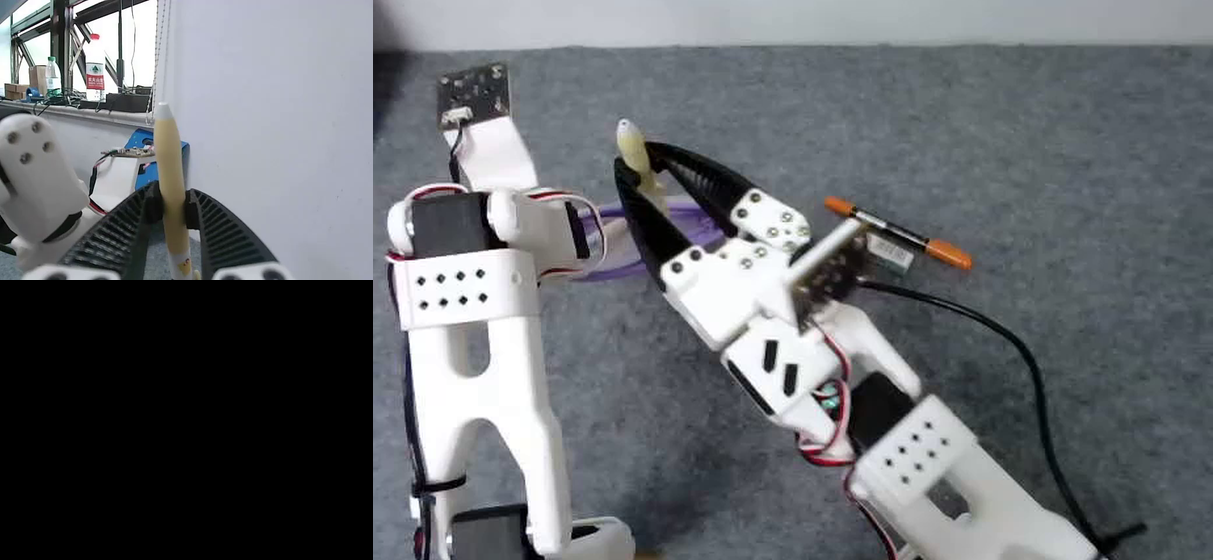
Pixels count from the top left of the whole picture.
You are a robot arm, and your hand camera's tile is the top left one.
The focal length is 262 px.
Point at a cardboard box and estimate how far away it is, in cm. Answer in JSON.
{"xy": [36, 78], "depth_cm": 111.0}
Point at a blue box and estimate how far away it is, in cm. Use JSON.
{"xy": [150, 175], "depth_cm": 58.4}
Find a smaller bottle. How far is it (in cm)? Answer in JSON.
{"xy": [53, 71], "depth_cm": 105.0}
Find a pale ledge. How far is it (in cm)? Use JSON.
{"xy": [70, 111], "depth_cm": 92.6}
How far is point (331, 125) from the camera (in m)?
0.400
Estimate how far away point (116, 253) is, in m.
0.081
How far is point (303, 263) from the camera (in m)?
0.444
